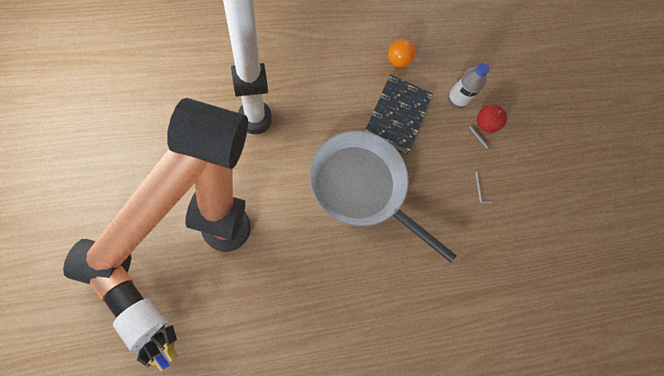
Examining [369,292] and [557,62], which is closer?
[369,292]

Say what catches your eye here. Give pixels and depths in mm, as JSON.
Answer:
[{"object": "bottle", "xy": [468, 86], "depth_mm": 983}, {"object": "pan", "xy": [364, 183], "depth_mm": 981}, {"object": "book", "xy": [399, 113], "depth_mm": 1022}]

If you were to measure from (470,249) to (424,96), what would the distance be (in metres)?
0.412

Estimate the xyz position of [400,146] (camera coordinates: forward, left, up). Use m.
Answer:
(1.002, -0.174, 0.105)

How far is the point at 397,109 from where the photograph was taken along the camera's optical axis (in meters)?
1.025

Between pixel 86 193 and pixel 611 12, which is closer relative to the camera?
pixel 86 193

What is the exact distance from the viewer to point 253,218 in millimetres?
927

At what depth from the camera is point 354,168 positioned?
0.989 meters

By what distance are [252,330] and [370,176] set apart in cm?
45.3

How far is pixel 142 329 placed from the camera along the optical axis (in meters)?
0.720

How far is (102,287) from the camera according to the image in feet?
2.464

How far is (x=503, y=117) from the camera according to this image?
1.013 m

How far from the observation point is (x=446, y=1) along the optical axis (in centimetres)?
118.0

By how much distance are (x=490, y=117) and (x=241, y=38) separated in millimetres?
657

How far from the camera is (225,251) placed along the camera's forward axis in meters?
0.898

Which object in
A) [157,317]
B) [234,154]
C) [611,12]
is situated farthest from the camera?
[611,12]

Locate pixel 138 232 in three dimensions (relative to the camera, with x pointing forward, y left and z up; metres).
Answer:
(0.680, 0.333, -0.076)

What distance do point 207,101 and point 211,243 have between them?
0.368m
